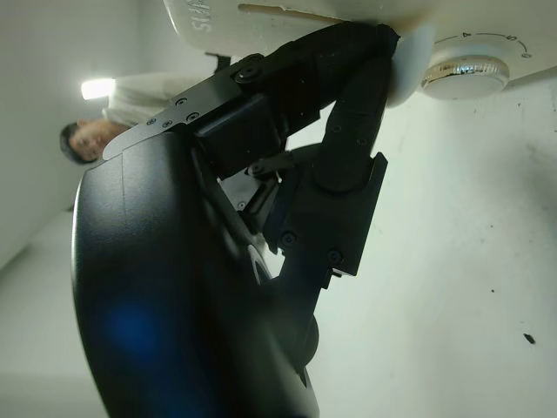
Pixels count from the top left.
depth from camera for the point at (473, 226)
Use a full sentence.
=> From the viewpoint of this photo, the point at (473, 226) is 12.3cm away.
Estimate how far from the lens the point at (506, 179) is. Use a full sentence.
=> The camera sees the point at (506, 179) at a depth of 11.0cm.
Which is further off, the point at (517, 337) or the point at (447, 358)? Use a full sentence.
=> Comparing the point at (517, 337) with the point at (447, 358), the object at greater depth is the point at (447, 358).
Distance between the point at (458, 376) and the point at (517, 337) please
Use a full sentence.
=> The distance from the point at (458, 376) to the point at (517, 337) is 4.0cm.
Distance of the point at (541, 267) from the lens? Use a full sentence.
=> As far as I can tell, the point at (541, 267) is 9.8cm from the camera.
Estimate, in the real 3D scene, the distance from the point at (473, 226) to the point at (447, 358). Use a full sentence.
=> A straight line from the point at (473, 226) to the point at (447, 358) would be 7.0cm long.
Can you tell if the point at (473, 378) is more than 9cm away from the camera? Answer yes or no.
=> yes
